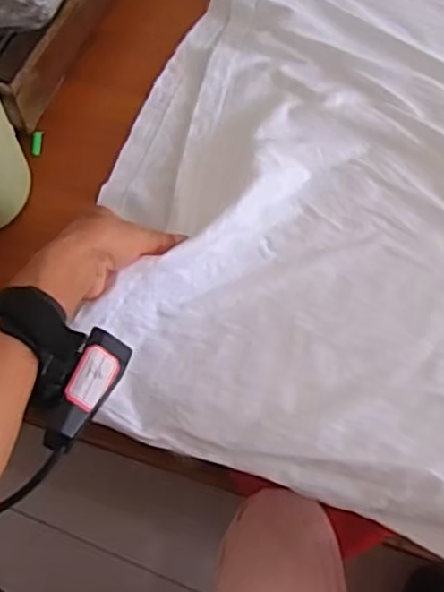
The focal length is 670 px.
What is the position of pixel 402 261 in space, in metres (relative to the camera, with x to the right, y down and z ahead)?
(0.141, -0.030, 0.541)

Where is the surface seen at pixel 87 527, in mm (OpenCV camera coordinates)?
(-196, 325, 1026)

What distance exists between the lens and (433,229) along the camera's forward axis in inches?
21.61

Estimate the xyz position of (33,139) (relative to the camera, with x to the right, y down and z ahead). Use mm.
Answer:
(-173, -144, 595)

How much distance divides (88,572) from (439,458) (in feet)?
2.28

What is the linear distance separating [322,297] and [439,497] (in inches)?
5.97

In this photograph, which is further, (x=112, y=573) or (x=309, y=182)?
(x=112, y=573)

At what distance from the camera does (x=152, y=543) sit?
3.468 feet

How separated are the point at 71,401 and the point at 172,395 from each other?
0.12 m

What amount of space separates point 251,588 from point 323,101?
0.40 meters

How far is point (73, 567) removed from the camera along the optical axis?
1.02 meters

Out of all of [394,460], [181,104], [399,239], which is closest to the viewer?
[394,460]

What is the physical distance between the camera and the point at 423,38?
2.051ft

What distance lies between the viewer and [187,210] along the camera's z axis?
551 millimetres

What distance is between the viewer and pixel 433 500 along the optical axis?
0.48 m

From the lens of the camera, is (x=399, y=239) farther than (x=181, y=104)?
No

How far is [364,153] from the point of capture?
0.58 m

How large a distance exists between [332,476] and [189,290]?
16.2 centimetres

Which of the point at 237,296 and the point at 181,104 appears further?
the point at 181,104

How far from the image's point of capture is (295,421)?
49.1 centimetres

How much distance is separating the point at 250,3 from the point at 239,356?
1.164 feet

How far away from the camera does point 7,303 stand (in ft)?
1.25

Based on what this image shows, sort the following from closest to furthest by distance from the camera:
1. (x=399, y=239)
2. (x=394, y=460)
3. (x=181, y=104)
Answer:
(x=394, y=460) → (x=399, y=239) → (x=181, y=104)
